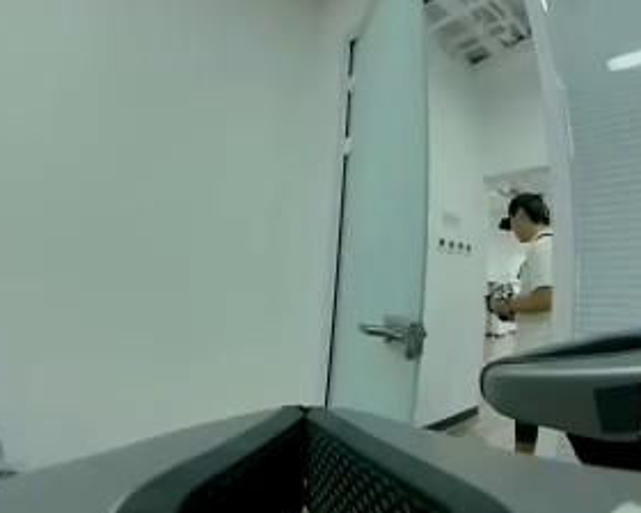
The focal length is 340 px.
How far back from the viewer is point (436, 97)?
245.4cm

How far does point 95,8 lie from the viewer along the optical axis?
3.195 ft

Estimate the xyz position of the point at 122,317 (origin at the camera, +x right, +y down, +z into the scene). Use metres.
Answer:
(-0.677, 0.212, 1.071)

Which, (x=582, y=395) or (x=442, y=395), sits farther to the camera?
(x=442, y=395)

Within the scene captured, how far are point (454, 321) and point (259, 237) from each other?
1.795 meters

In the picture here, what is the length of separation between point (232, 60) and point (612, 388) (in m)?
1.584

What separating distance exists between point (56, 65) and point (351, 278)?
1.355 meters

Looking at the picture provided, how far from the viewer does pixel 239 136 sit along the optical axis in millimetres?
1343

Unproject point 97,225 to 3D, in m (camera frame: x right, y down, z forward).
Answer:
(-0.747, -0.103, 1.024)

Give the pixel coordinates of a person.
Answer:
(529,287)

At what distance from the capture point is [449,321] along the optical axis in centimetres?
249.1

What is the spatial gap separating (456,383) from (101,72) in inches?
116.75

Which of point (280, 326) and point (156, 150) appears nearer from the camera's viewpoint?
point (156, 150)

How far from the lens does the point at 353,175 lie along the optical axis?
1.417 meters

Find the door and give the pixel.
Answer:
[383, 195]

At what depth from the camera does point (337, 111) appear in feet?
4.847

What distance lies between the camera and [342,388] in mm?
1332

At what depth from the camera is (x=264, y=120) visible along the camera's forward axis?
4.644 feet

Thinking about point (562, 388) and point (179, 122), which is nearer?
point (562, 388)
